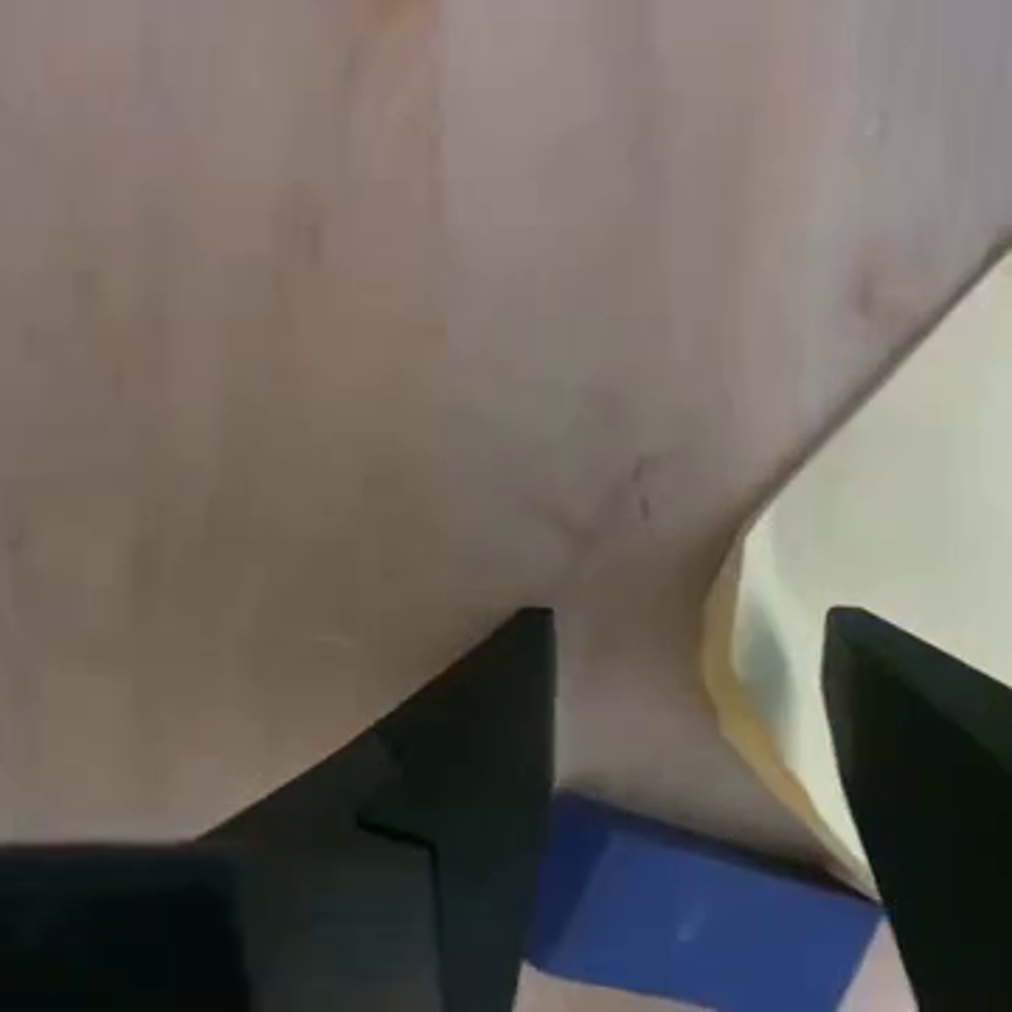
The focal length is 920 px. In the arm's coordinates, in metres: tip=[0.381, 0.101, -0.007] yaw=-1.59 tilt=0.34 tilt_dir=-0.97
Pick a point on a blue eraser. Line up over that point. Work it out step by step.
Blue eraser: pixel (678, 923)
Spot straight below the gripper: (708, 656)
Gap right in the picture ≈ -0.005 m
Gap up in the picture ≈ -0.031 m
Picture right, in the arm's axes = (cos(yaw), sin(yaw)) = (cos(-1.59), sin(-1.59)) = (-0.019, -1.000)
Picture up, in the arm's axes = (-sin(yaw), cos(yaw)) = (1.000, -0.019)
Move = gap right · picture right + gap up · picture up = -0.005 · (-0.019, -1.000) + (-0.031) · (1.000, -0.019) = (-0.031, 0.006) m
Target = tip + move = (0.381, 0.101) + (-0.031, 0.006) = (0.350, 0.107) m
Distance to move = √((-0.031)² + 0.006²) = 0.032 m
Already lined up (within 0.02 m)? 0.032 ≥ 0.02, so no
